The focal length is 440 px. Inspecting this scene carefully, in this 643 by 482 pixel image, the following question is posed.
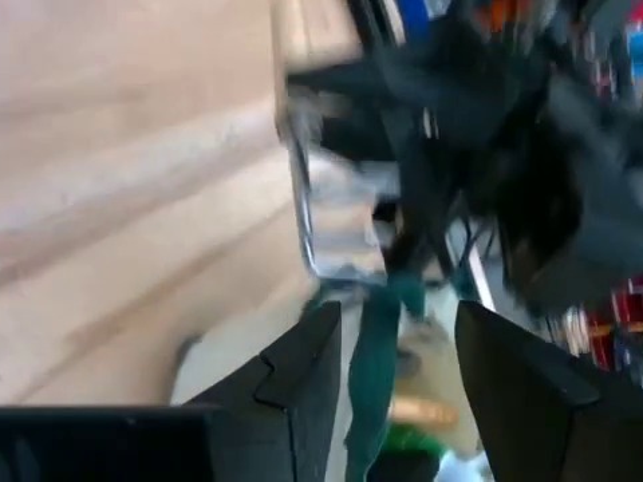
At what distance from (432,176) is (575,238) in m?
0.07

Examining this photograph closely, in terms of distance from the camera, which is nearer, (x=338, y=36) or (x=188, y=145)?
(x=188, y=145)

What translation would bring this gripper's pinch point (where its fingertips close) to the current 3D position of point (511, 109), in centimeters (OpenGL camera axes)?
(4.8, 6.6, -4.1)

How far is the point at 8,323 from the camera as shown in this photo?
0.669 ft

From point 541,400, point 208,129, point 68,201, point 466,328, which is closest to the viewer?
point 541,400

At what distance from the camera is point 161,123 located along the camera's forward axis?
28.6 centimetres

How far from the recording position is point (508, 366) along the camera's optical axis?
74mm

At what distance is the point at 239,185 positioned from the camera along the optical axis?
33.2cm

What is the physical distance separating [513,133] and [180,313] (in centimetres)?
21.4

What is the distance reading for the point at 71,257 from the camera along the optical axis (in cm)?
22.9

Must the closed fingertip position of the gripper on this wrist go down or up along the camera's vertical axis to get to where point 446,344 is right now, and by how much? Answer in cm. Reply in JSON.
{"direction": "down", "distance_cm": 5.7}

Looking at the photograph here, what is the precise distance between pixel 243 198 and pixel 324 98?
0.19 metres

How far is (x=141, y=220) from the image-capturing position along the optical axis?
0.26m

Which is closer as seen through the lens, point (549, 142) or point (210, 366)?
point (549, 142)

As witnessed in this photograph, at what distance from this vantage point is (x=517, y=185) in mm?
182

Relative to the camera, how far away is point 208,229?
302 millimetres

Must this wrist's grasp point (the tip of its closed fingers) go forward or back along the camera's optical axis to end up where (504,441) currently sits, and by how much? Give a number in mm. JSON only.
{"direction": "back", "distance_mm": 31}

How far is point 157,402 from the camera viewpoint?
0.828 ft

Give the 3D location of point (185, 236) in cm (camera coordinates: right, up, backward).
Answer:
(-8.7, 0.3, -28.6)

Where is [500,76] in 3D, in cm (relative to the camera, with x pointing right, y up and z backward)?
(6.2, 5.7, -14.6)

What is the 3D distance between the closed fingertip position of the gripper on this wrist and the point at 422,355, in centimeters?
23.7

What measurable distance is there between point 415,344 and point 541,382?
0.894 feet

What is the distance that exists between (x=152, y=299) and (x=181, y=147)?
0.10 meters

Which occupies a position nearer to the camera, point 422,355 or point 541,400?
point 541,400

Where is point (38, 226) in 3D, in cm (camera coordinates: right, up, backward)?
(-13.7, 0.7, -22.0)

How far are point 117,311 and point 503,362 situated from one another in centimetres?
22.1

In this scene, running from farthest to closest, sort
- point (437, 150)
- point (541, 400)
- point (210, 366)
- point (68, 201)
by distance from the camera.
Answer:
point (210, 366) → point (68, 201) → point (437, 150) → point (541, 400)
